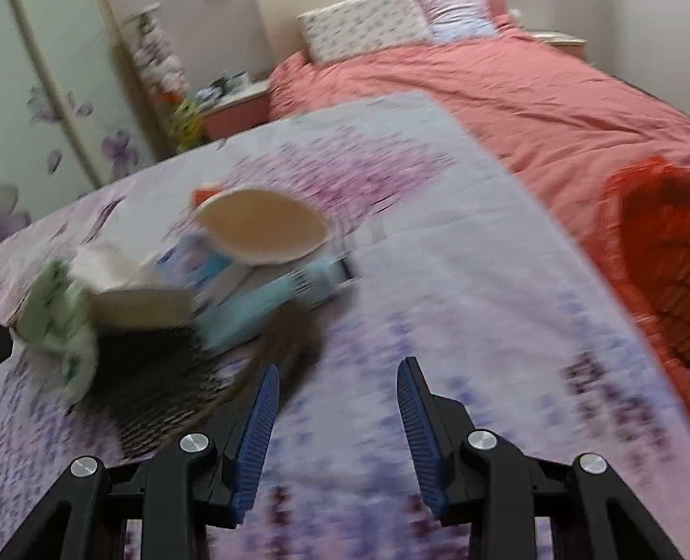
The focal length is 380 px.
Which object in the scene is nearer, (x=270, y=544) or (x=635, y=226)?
(x=270, y=544)

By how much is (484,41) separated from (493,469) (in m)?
2.175

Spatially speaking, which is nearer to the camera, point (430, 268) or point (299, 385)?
point (299, 385)

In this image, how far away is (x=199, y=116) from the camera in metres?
1.885

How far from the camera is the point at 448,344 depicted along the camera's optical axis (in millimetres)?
176

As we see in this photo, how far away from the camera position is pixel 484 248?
0.217m

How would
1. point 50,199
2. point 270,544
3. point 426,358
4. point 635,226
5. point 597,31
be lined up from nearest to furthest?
point 270,544, point 426,358, point 635,226, point 50,199, point 597,31

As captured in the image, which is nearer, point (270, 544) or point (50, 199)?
point (270, 544)

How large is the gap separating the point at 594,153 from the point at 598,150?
2.7 cm

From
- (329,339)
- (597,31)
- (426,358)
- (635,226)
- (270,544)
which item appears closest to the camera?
(270,544)

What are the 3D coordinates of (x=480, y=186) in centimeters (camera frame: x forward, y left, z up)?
(26.3, -10.0, 6.9)

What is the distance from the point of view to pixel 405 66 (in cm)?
150.6

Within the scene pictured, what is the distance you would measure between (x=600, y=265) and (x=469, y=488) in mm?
194

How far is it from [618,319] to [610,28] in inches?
128.54

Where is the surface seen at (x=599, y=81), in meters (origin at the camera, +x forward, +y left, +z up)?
(1.079, -0.989, 0.764)

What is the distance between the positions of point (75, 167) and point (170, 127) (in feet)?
2.819

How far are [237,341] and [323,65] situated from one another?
191.8cm

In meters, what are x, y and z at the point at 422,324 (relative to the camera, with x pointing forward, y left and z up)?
(0.189, -0.039, -0.022)

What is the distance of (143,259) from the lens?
299mm

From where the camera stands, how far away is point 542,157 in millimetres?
755

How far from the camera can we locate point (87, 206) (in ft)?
1.491

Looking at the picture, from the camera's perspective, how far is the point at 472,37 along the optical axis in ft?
5.588

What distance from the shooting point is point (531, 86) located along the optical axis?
3.629 feet
